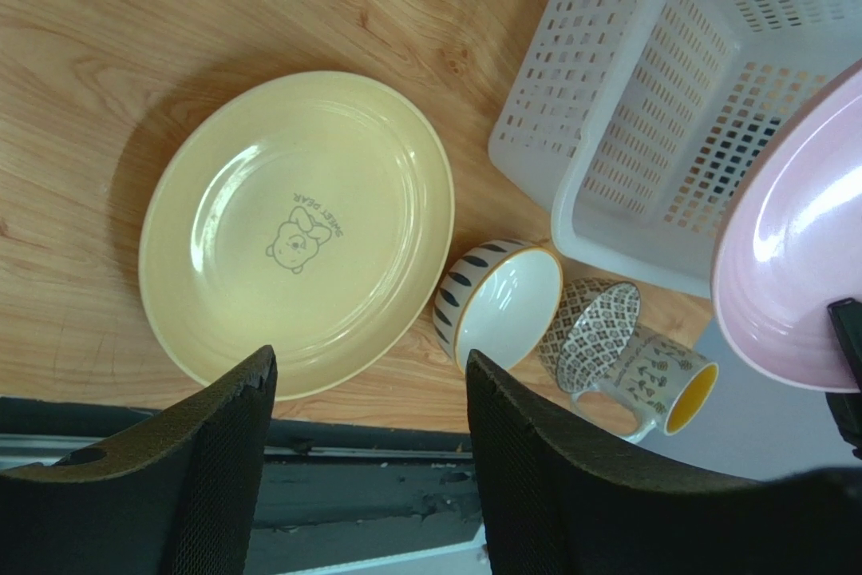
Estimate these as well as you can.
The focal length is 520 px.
If a crop mistakenly cut the part of the yellow plate at <299, 218> out of the photo, which half was removed, right or left? Return JSON.
=> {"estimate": "left"}
If an object sitting exactly at the photo's centre swapped places with the yellow plate at <299, 218>, which way would the yellow plate at <299, 218> move, left or right? Return JSON.
=> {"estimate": "right"}
If the goal is to get the pink plate at <796, 244> farther from the photo's vertical midline, should I tap its left or right side? Return JSON.
=> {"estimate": "left"}
